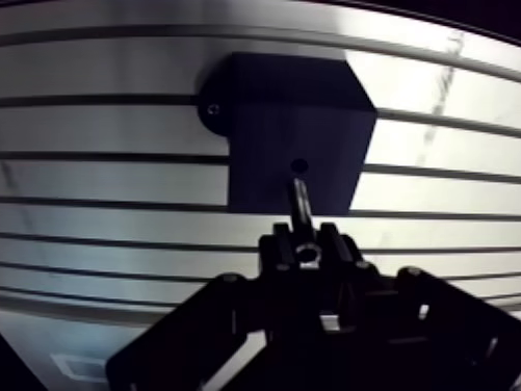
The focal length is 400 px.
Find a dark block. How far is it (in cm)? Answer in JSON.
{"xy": [294, 113], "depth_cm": 19.3}
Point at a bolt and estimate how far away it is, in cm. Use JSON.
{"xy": [302, 203], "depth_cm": 18.9}
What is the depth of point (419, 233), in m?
0.355
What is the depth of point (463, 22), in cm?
22.3
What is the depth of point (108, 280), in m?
0.401
